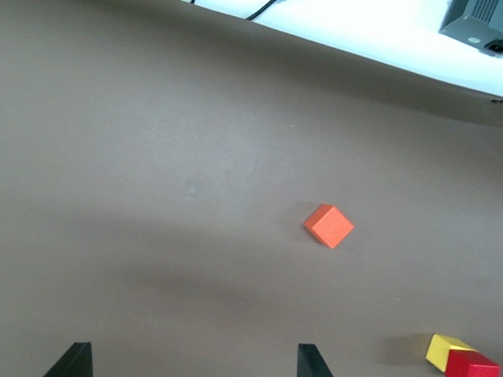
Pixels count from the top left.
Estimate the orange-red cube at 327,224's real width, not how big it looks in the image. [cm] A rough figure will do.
Approximately 6cm.
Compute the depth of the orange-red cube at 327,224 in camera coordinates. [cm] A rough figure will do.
Approximately 55cm.
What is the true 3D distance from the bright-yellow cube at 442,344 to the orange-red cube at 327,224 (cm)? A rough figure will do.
Approximately 31cm.
